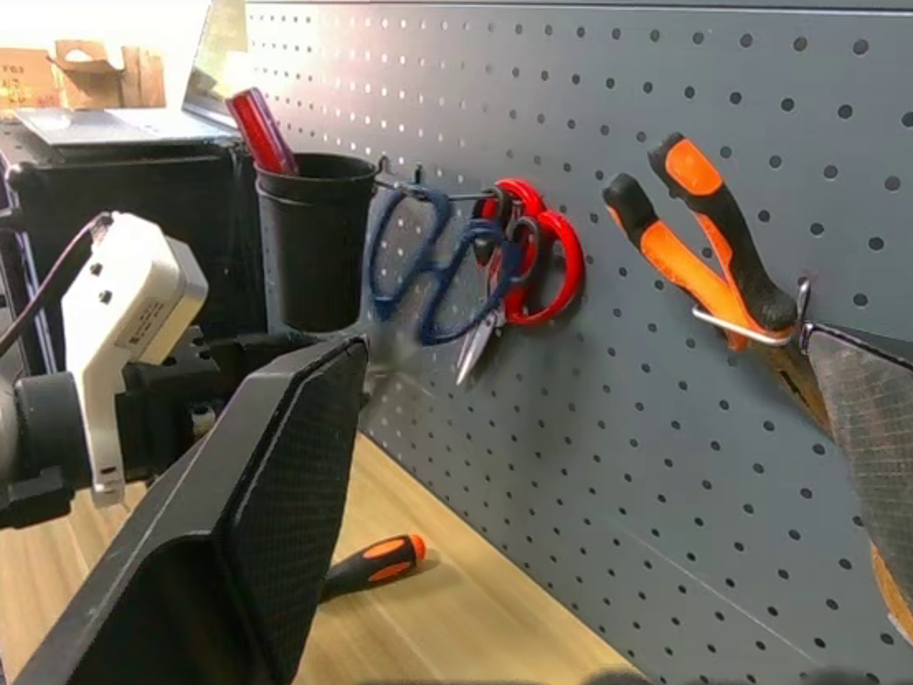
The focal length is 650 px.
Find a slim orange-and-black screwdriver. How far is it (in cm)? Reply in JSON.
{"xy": [372, 565], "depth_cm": 45.5}
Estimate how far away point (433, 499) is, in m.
0.54
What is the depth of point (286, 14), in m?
0.58
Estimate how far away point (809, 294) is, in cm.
28.6
